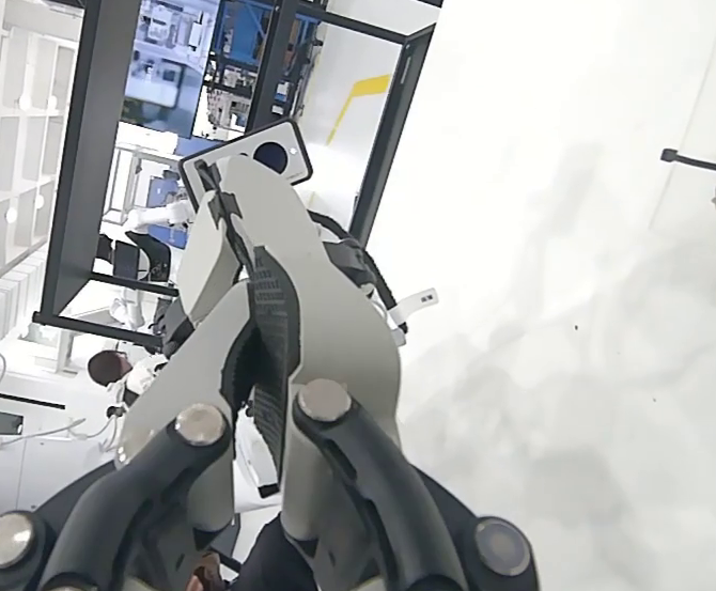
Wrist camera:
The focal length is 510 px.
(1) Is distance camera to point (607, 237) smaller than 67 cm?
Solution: Yes
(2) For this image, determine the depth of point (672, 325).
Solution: 26.0 cm
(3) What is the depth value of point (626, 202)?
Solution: 29.6 cm
